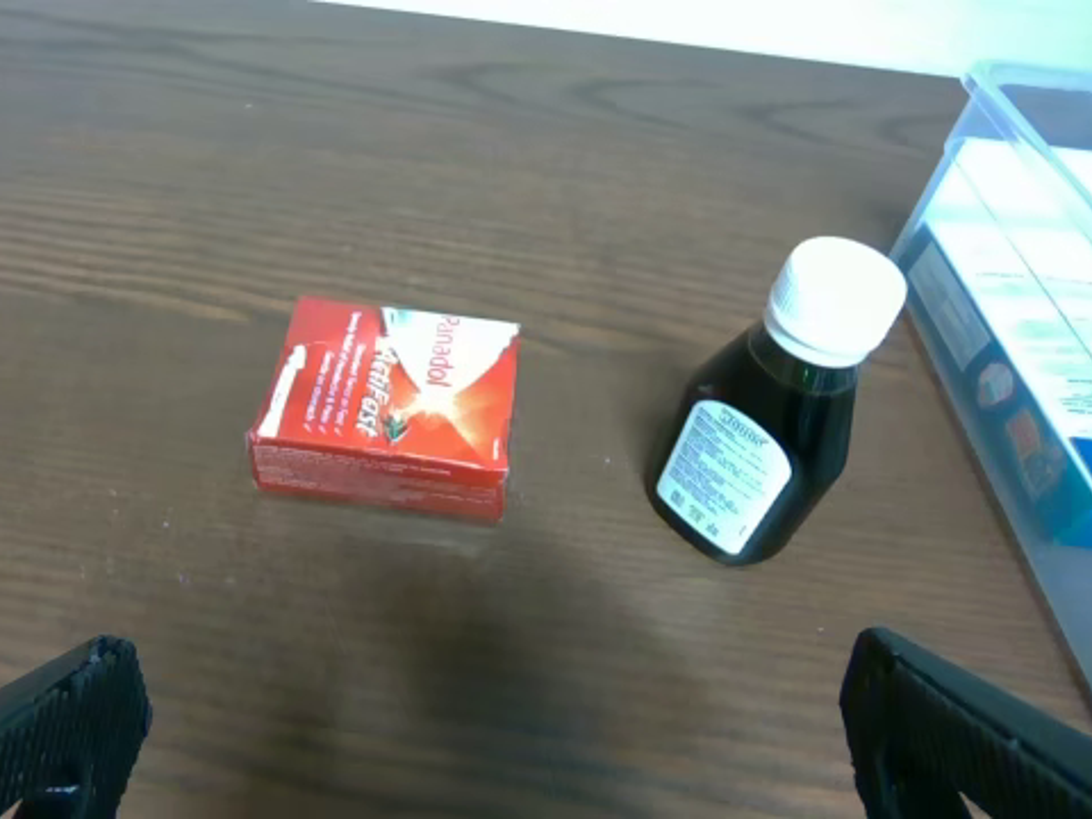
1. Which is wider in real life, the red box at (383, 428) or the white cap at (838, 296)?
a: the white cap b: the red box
b: the red box
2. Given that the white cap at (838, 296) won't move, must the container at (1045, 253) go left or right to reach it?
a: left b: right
a: left
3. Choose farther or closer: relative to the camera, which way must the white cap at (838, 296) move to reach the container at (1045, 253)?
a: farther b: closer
a: farther
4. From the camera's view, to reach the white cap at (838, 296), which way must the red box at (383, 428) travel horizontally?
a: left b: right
b: right
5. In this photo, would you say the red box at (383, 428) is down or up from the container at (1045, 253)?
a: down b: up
a: down
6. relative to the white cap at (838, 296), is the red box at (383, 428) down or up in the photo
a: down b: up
a: down
